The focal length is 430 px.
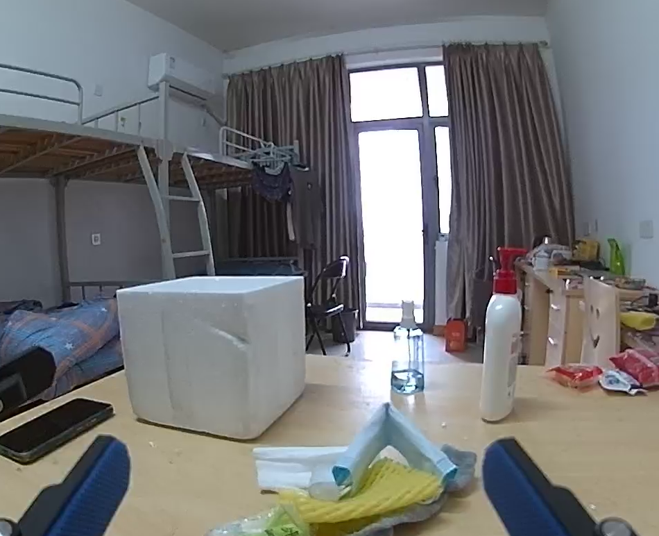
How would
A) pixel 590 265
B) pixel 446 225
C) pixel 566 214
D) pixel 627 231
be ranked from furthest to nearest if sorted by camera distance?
pixel 446 225 > pixel 566 214 > pixel 590 265 > pixel 627 231

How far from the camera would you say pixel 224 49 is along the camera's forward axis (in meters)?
4.237

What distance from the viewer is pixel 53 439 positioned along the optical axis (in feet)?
1.216

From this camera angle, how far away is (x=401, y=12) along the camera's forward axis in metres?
3.526

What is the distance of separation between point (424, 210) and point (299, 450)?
12.114 feet

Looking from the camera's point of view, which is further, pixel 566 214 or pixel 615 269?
pixel 566 214

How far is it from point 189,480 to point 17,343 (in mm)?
1355

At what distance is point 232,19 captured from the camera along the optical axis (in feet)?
11.748

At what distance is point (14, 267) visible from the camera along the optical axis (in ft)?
6.830

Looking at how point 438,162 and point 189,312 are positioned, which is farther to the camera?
point 438,162

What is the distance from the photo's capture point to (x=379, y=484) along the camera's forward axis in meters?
0.292

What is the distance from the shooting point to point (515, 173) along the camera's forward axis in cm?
343.2

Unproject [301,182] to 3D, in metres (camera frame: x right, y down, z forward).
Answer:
(-0.240, -0.755, 3.693)

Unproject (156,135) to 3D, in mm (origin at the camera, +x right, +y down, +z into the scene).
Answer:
(-1453, -1172, 3315)

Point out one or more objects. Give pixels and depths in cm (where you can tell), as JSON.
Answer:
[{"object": "small clear spray bottle", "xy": [407, 359]}, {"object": "black phone", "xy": [55, 430], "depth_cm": 39.2}, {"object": "white pump bottle", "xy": [501, 345], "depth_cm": 44.1}, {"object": "grey sock", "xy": [388, 532], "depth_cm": 24.8}, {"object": "yellow ribbed cloth", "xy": [374, 494], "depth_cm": 26.5}]

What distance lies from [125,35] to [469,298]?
3.719 meters

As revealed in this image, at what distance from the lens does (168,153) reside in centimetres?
212.2

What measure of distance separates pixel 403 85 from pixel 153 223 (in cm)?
266.7
